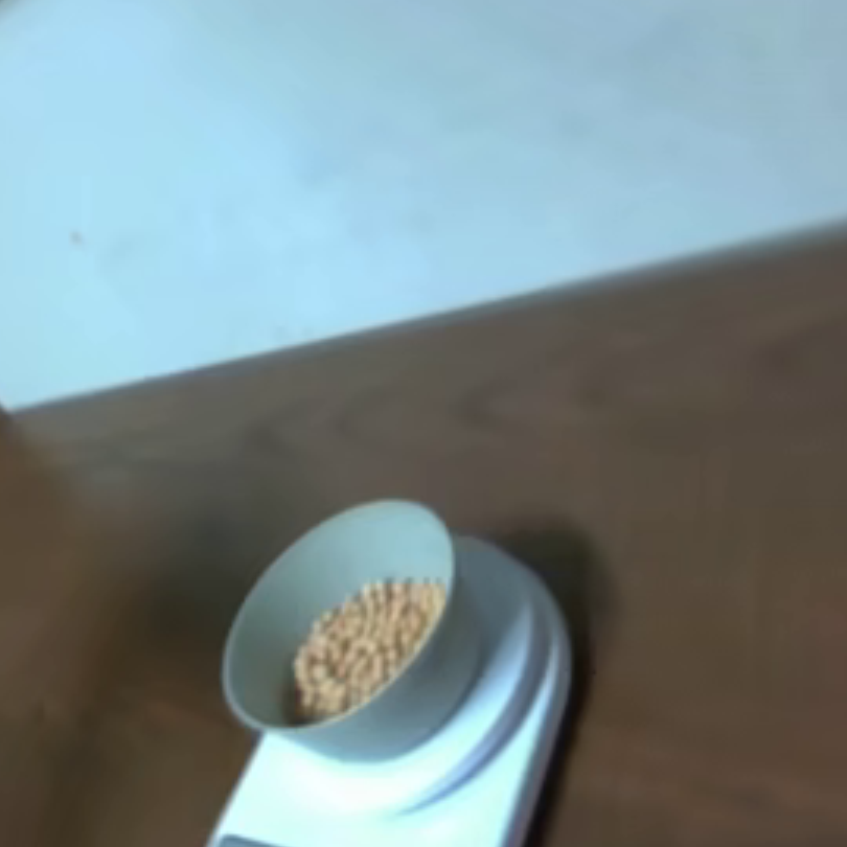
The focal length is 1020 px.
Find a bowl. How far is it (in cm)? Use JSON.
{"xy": [384, 541], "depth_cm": 49.3}
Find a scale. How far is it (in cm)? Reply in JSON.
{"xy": [396, 829], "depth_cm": 41.8}
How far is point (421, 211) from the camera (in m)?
0.714
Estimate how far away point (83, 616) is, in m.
0.751
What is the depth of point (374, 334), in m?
0.817
